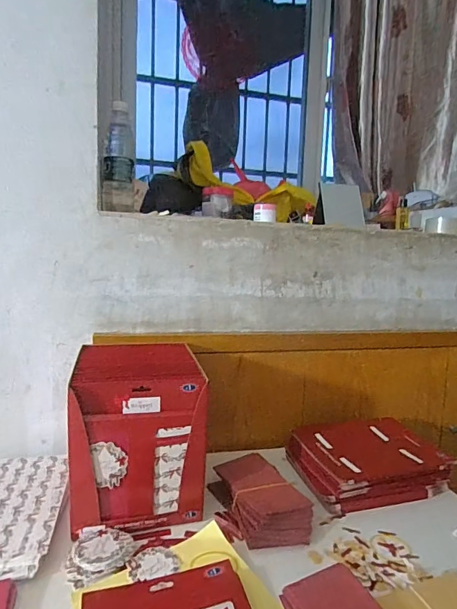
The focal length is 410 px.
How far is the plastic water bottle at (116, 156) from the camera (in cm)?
84.9
